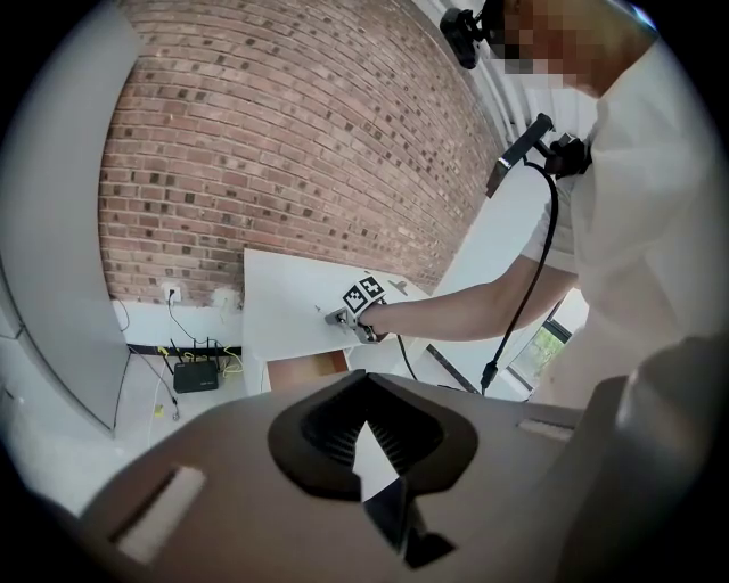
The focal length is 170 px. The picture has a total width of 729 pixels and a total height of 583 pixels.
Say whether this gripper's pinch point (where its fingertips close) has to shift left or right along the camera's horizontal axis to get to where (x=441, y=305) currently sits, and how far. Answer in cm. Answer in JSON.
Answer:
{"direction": "right", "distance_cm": 13.2}

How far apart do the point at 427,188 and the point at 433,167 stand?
0.156 meters

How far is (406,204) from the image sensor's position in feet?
3.626

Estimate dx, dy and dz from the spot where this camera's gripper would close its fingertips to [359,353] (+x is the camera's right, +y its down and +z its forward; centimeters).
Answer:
(-5.6, 47.1, 126.2)

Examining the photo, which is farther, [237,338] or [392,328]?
[237,338]

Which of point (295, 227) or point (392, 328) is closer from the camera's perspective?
point (392, 328)

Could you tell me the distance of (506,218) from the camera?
1.464m

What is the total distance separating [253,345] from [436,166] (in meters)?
1.466

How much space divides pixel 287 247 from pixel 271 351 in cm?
66.1

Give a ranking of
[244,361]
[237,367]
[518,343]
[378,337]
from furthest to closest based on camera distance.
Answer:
[518,343]
[237,367]
[244,361]
[378,337]

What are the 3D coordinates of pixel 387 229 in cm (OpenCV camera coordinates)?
(15.8, -42.5, 115.1)

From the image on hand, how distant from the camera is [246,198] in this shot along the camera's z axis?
0.622m

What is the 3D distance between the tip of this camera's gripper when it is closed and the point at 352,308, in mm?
288

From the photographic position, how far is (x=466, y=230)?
1.720 metres

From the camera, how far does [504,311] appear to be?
0.231m

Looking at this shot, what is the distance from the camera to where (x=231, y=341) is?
2.994ft

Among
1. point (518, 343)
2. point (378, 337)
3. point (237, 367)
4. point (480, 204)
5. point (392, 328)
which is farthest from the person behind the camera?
point (480, 204)

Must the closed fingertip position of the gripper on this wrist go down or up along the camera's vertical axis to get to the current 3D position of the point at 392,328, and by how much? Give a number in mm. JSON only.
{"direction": "down", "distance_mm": 31}

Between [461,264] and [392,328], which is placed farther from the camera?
[461,264]

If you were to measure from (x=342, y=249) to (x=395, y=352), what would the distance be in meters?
0.755

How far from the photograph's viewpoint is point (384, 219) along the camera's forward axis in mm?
1084

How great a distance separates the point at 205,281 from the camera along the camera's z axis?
698 millimetres

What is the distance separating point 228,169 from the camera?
51.2 cm

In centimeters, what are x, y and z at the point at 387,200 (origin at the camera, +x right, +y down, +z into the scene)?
(14.5, -57.1, 101.8)

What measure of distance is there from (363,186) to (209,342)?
131.7 centimetres

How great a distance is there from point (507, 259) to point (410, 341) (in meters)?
1.439

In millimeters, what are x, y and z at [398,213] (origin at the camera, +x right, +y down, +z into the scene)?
(227, -532, 1116)
